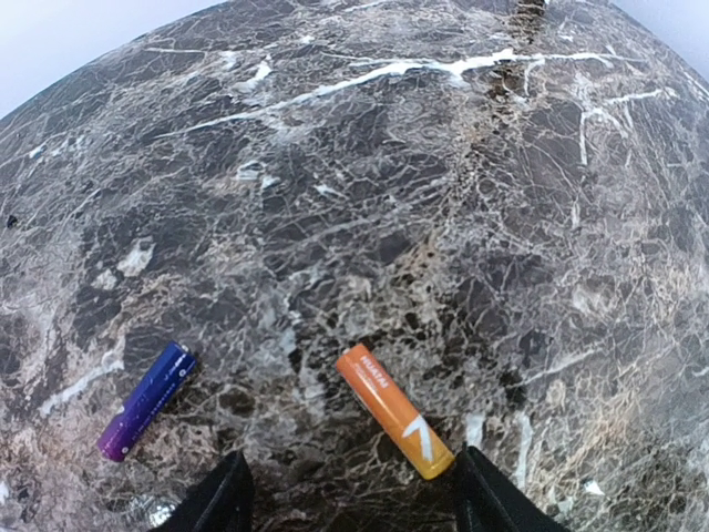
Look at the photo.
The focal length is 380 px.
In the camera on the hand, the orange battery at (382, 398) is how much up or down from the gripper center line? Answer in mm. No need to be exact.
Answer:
Up 13 millimetres
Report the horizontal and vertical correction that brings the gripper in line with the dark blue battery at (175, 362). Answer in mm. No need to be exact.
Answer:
Left 52 millimetres; up 20 millimetres
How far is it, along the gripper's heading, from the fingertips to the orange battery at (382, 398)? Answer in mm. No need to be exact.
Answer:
14 millimetres
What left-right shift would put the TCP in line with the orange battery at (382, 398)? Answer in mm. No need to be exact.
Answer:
Right 8 millimetres
